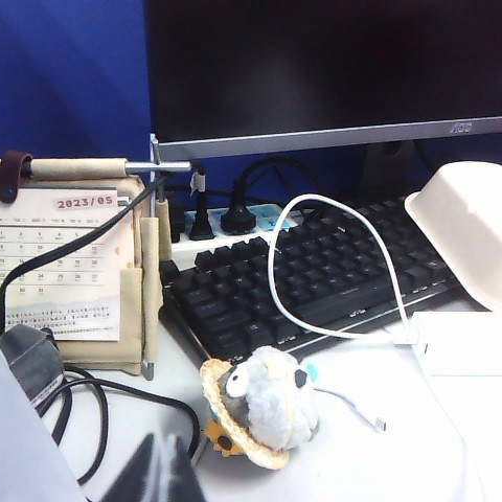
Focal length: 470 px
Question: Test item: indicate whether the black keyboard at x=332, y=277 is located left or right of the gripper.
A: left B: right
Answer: B

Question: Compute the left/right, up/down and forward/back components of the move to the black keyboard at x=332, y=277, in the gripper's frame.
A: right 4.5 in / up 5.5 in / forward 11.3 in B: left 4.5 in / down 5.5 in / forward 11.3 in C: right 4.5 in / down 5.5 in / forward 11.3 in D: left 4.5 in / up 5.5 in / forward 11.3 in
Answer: C

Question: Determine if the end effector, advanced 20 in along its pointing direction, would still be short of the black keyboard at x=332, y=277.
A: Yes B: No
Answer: B

